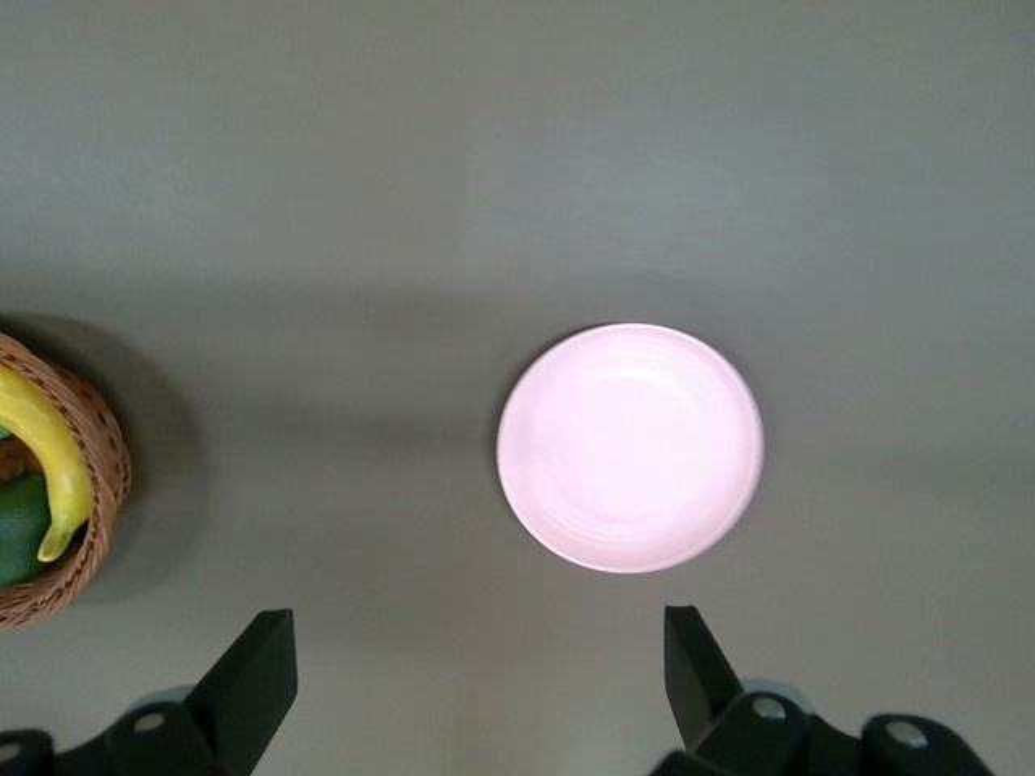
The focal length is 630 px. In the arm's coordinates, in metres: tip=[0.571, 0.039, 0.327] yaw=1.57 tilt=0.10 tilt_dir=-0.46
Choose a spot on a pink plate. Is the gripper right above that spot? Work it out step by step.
Pink plate: at (631, 440)
Going straight down, the gripper lands at: (521, 384)
Error right in the picture ≈ 0.085 m
Error up in the picture ≈ -0.047 m
Picture right, in the arm's axes = (cos(yaw), sin(yaw)) = (cos(1.57), sin(1.57)) = (0.001, 1.000)
Picture up, in the arm's axes = (-sin(yaw), cos(yaw)) = (-1.000, 0.001)
Move = error right * picture right + error up * picture up = 0.085 * (0.001, 1.000) + (-0.047) * (-1.000, 0.001) = (0.047, 0.085) m
Target = tip + move = (0.571, 0.039) + (0.047, 0.085) = (0.618, 0.124) m
Length of the move = sqrt(0.047^2 + 0.085^2) = 0.097 m
Lined up (within 0.02 m)? 0.097 >= 0.02, so no
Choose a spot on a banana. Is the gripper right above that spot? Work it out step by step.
Banana: at (29, 416)
Going straight down, the gripper lands at: (521, 384)
Error right in the picture ≈ -0.346 m
Error up in the picture ≈ -0.012 m
Picture right, in the arm's axes = (cos(yaw), sin(yaw)) = (cos(1.57), sin(1.57)) = (0.001, 1.000)
Picture up, in the arm's axes = (-sin(yaw), cos(yaw)) = (-1.000, 0.001)
Move = error right * picture right + error up * picture up = -0.346 * (0.001, 1.000) + (-0.012) * (-1.000, 0.001) = (0.012, -0.346) m
Target = tip + move = (0.571, 0.039) + (0.012, -0.346) = (0.583, -0.307) m
Length of the move = sqrt(0.012^2 + (-0.346)^2) = 0.346 m
Lined up (within 0.02 m)? 0.346 >= 0.02, so no
